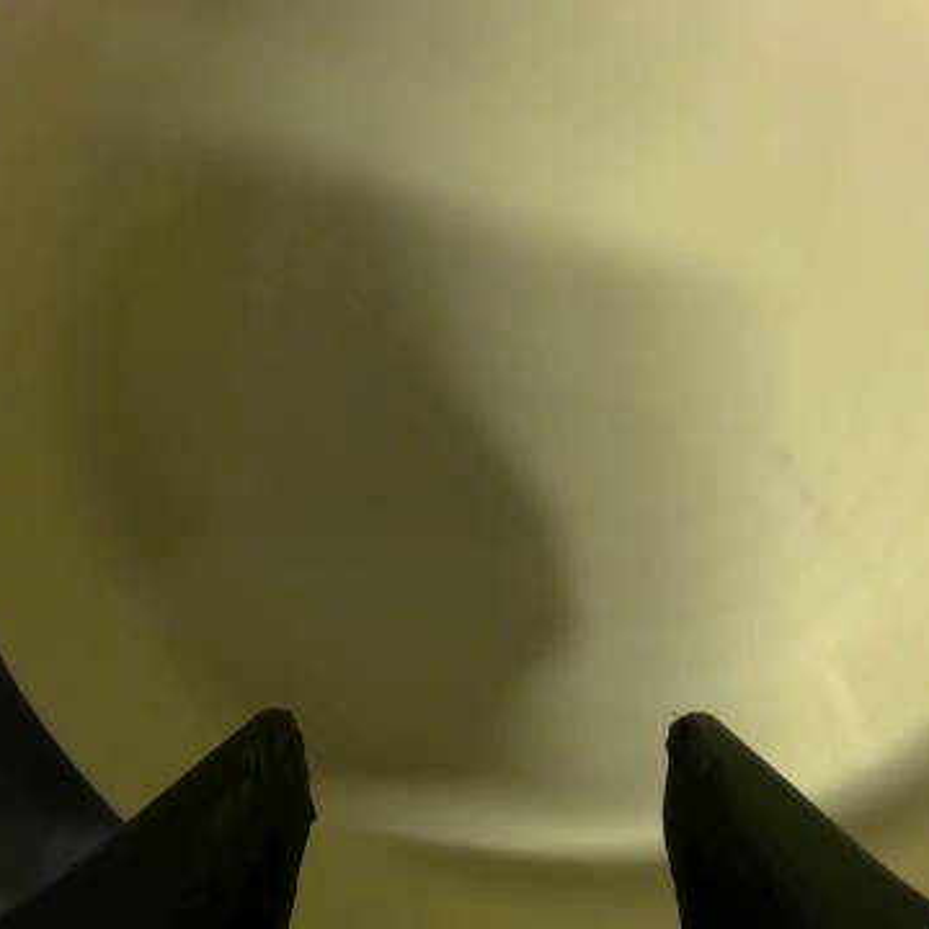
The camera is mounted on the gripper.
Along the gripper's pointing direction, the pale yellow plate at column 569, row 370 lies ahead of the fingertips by 4.6 cm.
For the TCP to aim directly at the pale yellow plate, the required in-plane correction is 1.4 cm to the right and 3.1 cm up.
